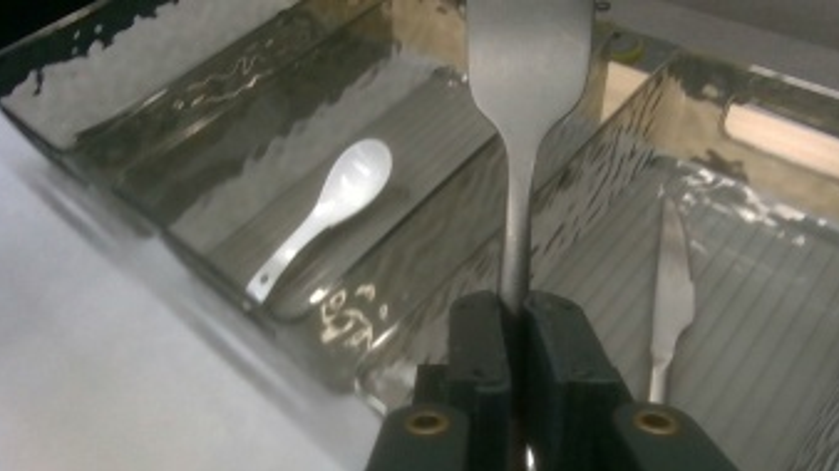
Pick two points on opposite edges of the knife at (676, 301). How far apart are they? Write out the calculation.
True size ≈ 2.1 cm
Edges: (653, 300), (693, 302)
Size in pixels = √((693 − 653)² + (302 − 300)²) = 40 px
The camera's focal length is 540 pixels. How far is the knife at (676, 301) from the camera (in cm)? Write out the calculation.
Distance from the camera = focal length × true size / size in pixels = 540 × 2.1 / 40 = 28.4 cm
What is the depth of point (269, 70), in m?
0.37
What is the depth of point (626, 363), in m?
0.28
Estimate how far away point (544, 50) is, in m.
0.09
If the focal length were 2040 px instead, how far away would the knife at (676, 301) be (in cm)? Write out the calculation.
Distance from the camera = focal length × true size / size in pixels = 2040 × 2.1 / 40 = 107.1 cm
